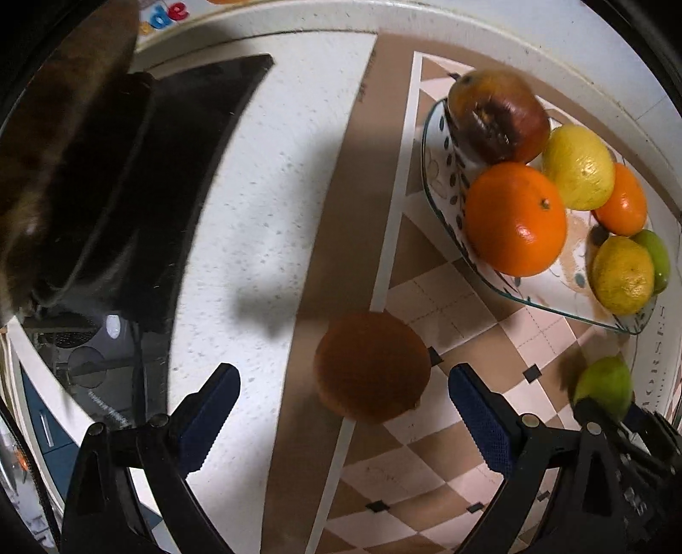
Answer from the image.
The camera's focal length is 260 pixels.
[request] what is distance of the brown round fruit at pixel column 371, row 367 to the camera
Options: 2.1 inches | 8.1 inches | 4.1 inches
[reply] 4.1 inches
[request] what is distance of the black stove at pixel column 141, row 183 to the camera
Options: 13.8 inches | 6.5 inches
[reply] 6.5 inches
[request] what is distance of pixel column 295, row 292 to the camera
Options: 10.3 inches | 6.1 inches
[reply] 6.1 inches
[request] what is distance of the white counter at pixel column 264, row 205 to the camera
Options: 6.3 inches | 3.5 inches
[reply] 6.3 inches
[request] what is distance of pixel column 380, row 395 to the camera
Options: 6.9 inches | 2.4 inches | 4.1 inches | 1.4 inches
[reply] 4.1 inches
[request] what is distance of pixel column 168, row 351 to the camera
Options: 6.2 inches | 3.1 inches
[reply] 6.2 inches
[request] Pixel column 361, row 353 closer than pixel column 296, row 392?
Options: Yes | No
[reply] Yes
